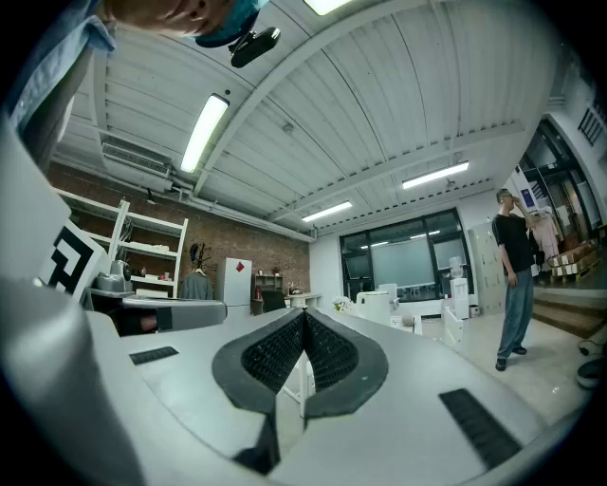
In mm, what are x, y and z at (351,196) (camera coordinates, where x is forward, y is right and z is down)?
(3078, 1030, -906)

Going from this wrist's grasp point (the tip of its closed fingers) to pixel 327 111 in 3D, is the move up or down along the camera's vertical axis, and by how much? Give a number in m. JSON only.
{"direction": "up", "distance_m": 1.502}

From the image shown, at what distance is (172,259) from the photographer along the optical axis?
77.16 inches

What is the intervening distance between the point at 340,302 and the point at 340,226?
3544 mm

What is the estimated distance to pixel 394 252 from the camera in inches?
142.42

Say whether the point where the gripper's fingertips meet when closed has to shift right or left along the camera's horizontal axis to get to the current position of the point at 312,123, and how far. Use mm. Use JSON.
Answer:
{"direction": "right", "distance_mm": 92}

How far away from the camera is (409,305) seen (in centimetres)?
287.5

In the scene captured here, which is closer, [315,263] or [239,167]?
[239,167]

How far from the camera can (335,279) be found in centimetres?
428.0

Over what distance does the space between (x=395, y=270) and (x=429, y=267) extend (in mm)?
900

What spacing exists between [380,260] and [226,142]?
14.202 ft

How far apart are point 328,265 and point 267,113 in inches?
163.10

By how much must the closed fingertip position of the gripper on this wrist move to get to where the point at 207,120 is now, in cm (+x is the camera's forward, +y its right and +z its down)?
(86.2, -92.3, -116.2)

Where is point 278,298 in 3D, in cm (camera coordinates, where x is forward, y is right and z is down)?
(234.1, -46.8, 105.7)

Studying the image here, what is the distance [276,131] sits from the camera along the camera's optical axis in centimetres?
158.1

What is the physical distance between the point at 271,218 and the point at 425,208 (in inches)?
160.01

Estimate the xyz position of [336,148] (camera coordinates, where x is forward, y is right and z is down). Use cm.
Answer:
(186.8, 44.5, -128.8)

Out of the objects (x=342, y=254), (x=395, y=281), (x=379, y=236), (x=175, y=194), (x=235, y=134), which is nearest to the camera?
(x=235, y=134)

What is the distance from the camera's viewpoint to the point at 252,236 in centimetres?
349.8

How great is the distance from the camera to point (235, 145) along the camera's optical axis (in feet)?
5.65

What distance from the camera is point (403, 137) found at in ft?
5.03

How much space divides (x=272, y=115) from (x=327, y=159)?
1.04 metres

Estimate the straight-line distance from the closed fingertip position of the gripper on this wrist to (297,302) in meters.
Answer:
3.71

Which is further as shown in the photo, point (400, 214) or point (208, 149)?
point (400, 214)

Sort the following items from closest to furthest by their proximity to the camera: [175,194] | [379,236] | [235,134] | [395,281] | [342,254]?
1. [235,134]
2. [175,194]
3. [395,281]
4. [379,236]
5. [342,254]

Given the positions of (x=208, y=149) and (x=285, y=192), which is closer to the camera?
(x=208, y=149)

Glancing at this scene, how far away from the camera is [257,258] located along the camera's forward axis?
3.45 metres
